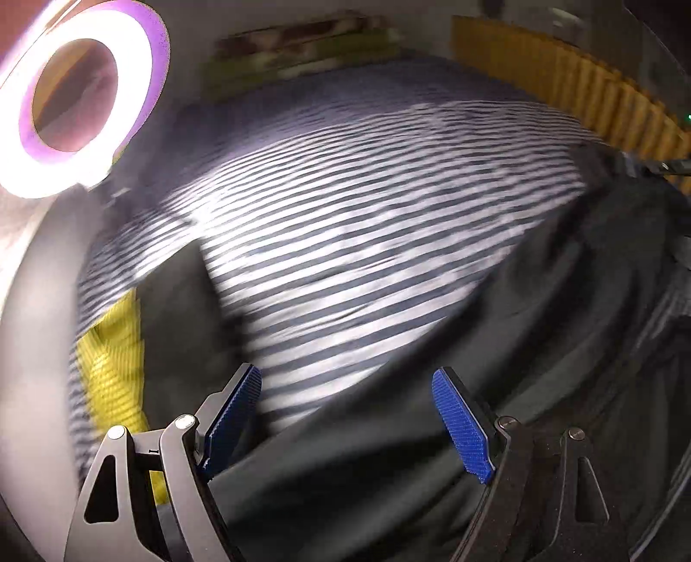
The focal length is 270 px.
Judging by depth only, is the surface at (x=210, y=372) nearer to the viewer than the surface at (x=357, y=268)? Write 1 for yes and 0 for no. 1
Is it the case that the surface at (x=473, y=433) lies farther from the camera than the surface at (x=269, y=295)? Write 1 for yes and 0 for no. 0
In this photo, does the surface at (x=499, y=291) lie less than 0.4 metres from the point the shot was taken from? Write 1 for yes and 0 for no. 1
